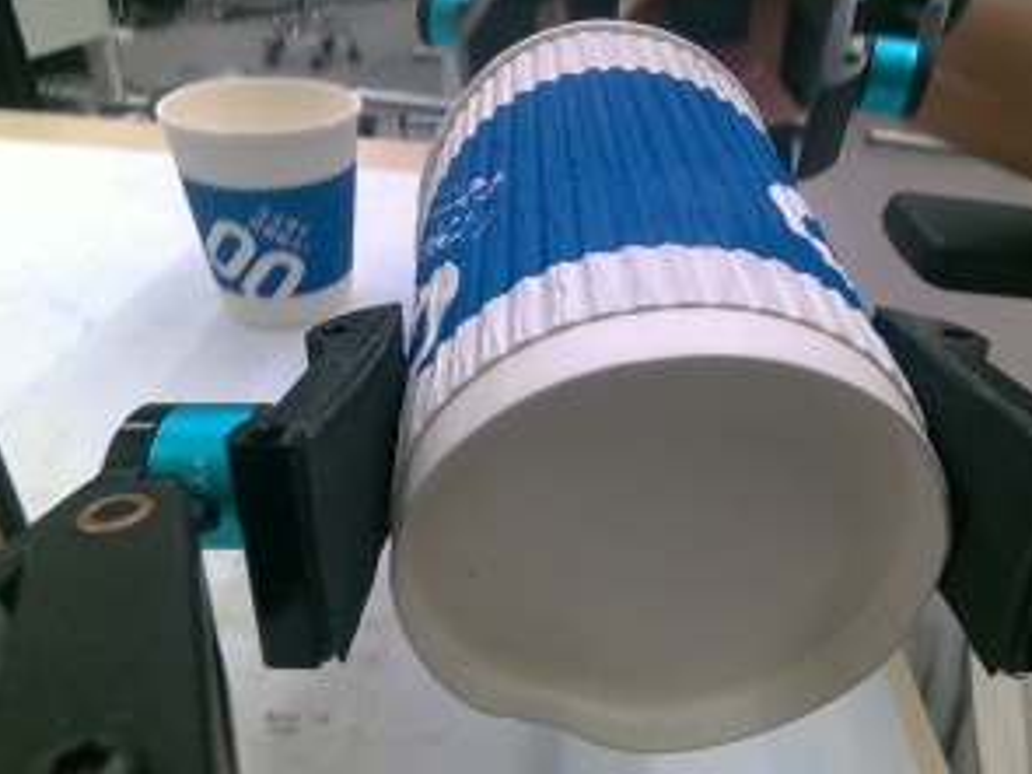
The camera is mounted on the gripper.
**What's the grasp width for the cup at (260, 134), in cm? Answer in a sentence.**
Width-wise, the cup at (260, 134) comes in at 6.2 centimetres.

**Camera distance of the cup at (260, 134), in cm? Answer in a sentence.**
The camera sees the cup at (260, 134) at a depth of 28.2 centimetres.

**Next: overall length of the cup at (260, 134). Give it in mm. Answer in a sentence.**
The real-world length of the cup at (260, 134) comes to approximately 110 millimetres.

